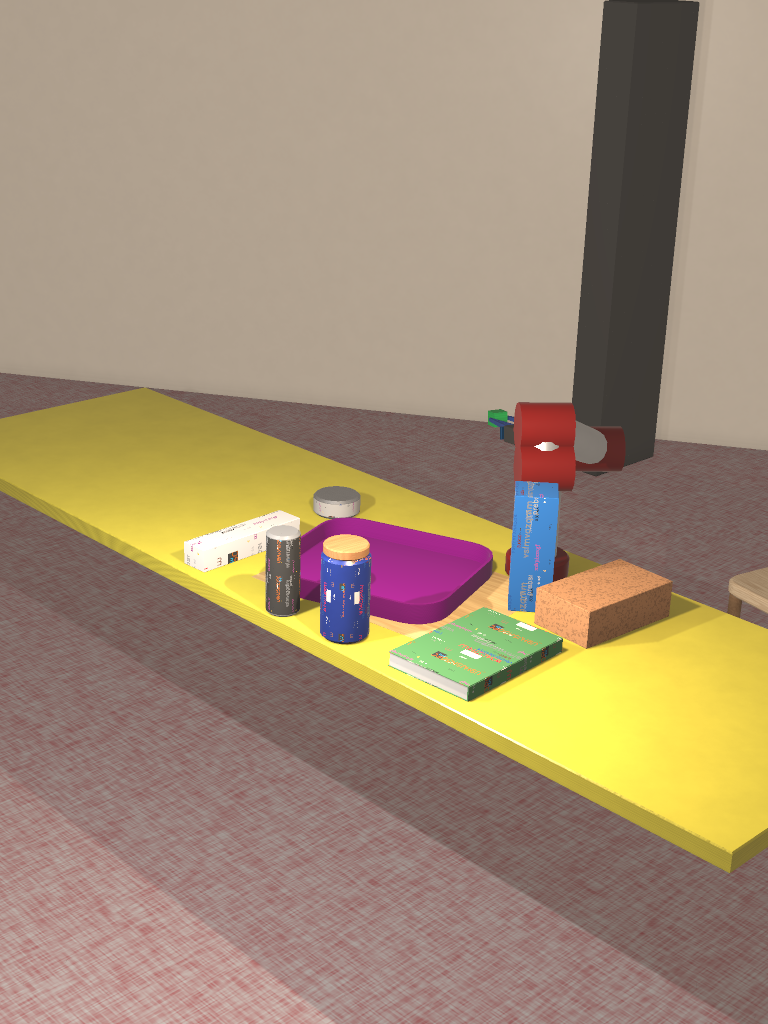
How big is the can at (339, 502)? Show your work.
Physical span ≈ 8.2 cm
Opposite edges: (313, 502), (359, 502)
Span in pixels = 359 - 313 = 46 px
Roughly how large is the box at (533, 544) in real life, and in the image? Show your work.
Physical span ≈ 20.4 cm
Opposite edges: (529, 611), (537, 482)
Span in pixels = √((537 - 529)² + (611 - 482)²) = 129 px
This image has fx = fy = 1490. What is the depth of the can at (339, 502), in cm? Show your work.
Depth = focal length · physical span / span in pixels = 1490 · 8.2 / 46 = 265.6 cm
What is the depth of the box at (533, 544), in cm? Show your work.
Depth = focal length · physical span / span in pixels = 1490 · 20.4 / 129 = 235.6 cm
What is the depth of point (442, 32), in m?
5.15
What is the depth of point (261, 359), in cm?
573.7
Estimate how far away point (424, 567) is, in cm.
246.8
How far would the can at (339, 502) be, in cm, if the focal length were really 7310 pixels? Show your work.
Depth = focal length · physical span / span in pixels = 7310 · 8.2 / 46 = 1303.1 cm
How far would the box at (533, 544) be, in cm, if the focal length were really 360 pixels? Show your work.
Depth = focal length · physical span / span in pixels = 360 · 20.4 / 129 = 56.9 cm
